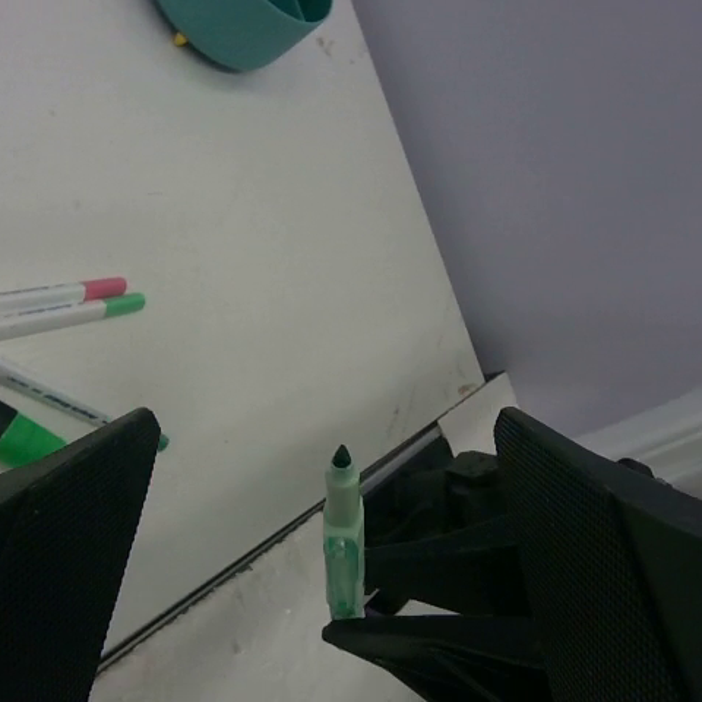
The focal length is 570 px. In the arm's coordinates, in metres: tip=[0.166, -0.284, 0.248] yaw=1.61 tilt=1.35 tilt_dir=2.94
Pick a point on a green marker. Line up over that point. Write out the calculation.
Green marker: pixel (342, 478)
Where the gripper would land: (2, 525)
Error right in the picture ≈ 0.026 m
Error up in the picture ≈ -0.002 m
Picture right, in the arm's axes = (cos(yaw), sin(yaw)) = (cos(1.61), sin(1.61)) = (-0.039, 0.999)
Picture up, in the arm's axes = (-sin(yaw), cos(yaw)) = (-0.999, -0.039)
Move = error right · picture right + error up · picture up = 0.026 · (-0.039, 0.999) + (-0.002) · (-0.999, -0.039) = (0.001, 0.026) m
New position = tip + move = (0.166, -0.284) + (0.001, 0.026) = (0.167, -0.258) m
Distance to move = √(0.001² + 0.026²) = 0.026 m
Lined up before moving (within 0.02 m)? 0.026 ≥ 0.02, so no
